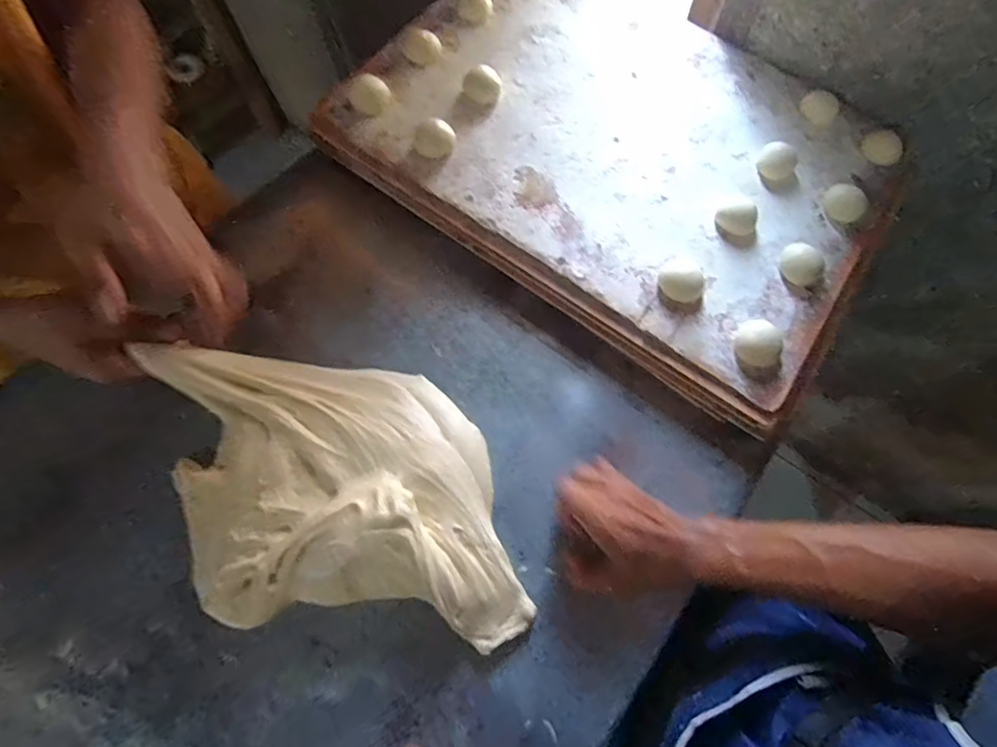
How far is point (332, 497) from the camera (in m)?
0.41
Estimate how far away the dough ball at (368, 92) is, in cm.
58.2
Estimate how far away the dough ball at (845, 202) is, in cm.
57.2
